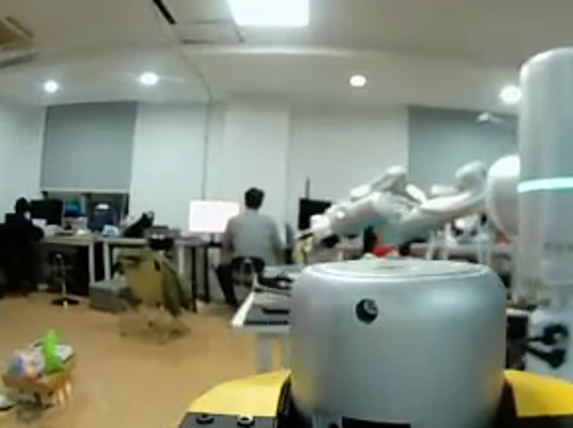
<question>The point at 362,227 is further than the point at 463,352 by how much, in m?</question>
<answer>1.4 metres</answer>
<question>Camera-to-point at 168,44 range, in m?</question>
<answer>3.7 metres</answer>
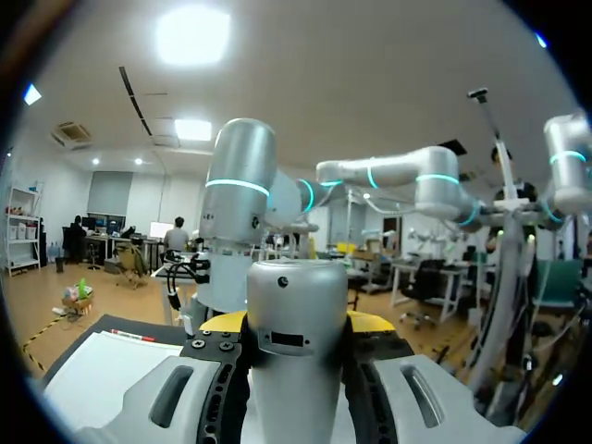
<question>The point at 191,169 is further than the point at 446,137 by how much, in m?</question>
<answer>2.0 metres</answer>
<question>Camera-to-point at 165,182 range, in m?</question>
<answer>4.0 metres</answer>
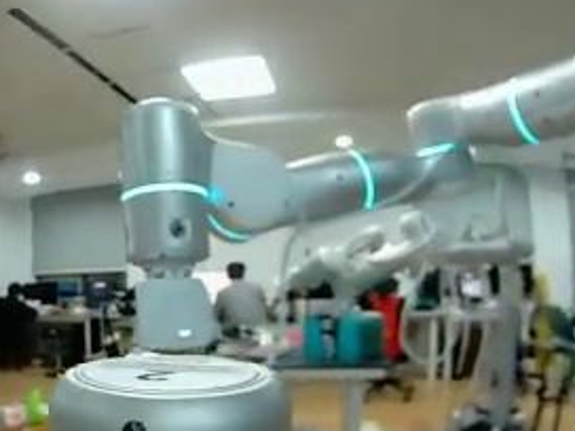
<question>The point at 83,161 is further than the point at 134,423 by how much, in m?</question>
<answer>4.6 metres</answer>
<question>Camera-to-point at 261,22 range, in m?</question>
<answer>2.7 metres</answer>
